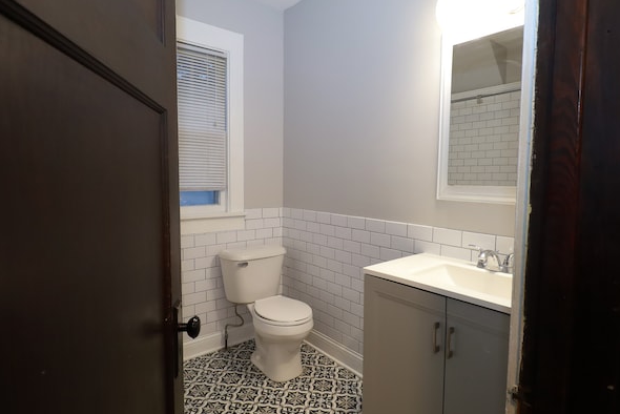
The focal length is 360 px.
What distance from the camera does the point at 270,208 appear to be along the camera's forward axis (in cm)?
293

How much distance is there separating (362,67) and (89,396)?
7.24 ft

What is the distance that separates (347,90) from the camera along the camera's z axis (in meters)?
2.38

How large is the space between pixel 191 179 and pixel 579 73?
2.40 metres

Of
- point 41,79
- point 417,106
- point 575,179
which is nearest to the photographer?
point 41,79

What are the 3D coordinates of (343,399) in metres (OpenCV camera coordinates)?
(0.20, 1.14, 2.13)

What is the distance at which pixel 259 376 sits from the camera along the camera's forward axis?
2381mm

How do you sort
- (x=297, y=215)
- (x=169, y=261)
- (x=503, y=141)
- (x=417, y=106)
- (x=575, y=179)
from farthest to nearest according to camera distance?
(x=297, y=215)
(x=417, y=106)
(x=503, y=141)
(x=169, y=261)
(x=575, y=179)

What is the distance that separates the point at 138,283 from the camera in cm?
66

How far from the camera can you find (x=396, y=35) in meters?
2.06

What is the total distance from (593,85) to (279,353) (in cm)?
221

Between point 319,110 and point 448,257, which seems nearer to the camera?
point 448,257

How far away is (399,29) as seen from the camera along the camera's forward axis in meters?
2.04

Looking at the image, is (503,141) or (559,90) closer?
(559,90)

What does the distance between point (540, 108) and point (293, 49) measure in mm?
2535

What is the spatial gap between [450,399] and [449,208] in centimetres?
89

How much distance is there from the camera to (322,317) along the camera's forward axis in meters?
2.65

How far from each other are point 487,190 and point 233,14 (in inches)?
84.0

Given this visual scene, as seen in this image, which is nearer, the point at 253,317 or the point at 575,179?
the point at 575,179

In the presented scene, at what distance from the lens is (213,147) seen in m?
2.64

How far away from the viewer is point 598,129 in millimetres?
480

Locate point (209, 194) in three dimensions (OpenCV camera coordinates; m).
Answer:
(-0.76, -0.09, 2.74)

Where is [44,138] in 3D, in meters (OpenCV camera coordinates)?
(-0.28, -0.07, 0.38)
